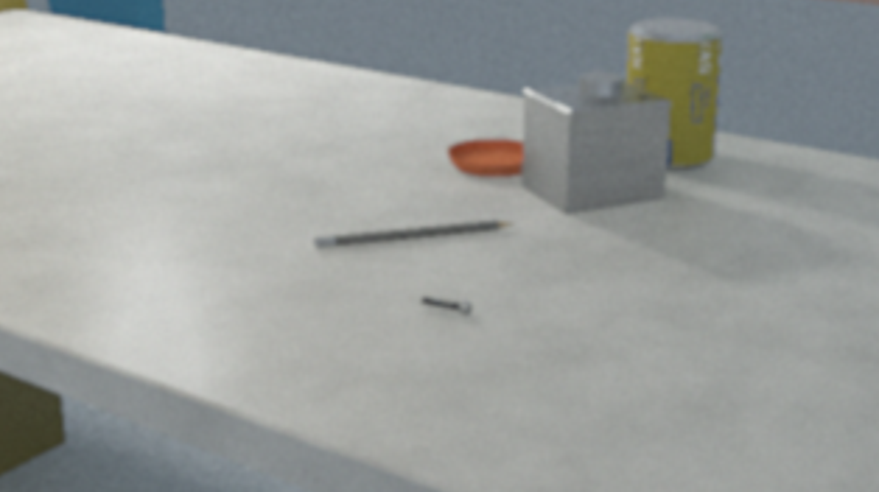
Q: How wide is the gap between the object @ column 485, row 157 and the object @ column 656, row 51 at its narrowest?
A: about 7.1 centimeters
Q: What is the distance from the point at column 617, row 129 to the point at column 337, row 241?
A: about 21.5 centimeters
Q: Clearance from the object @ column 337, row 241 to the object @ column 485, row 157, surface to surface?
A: about 10.6 centimeters
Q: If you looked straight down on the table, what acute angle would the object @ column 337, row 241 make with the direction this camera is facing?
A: about 74°
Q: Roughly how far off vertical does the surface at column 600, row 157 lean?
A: about 0°
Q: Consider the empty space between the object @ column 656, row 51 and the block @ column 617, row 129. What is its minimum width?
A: about 2.7 centimeters
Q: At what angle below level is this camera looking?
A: about 21°
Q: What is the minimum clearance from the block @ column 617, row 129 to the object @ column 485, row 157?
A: about 2.0 centimeters
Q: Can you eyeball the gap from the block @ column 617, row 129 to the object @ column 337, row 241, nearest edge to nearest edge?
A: about 4.6 centimeters
